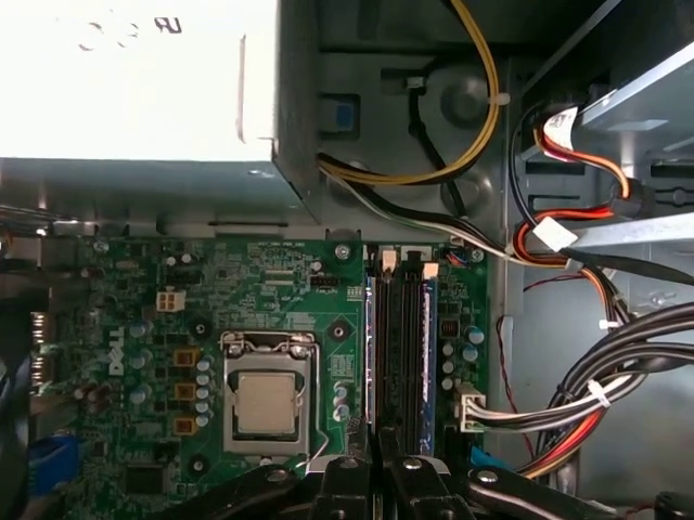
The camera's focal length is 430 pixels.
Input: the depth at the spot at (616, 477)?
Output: about 25.2cm
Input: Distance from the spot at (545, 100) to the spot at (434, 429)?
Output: about 15.7cm
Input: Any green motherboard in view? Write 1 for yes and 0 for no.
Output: 1
